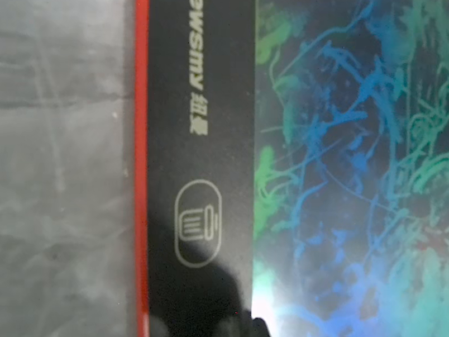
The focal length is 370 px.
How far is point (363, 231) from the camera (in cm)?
11.4
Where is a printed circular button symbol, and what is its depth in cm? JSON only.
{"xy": [196, 204], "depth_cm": 9.2}
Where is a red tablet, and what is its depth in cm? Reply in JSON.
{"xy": [386, 98], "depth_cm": 11.5}
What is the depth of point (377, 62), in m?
0.112
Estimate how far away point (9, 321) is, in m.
0.082
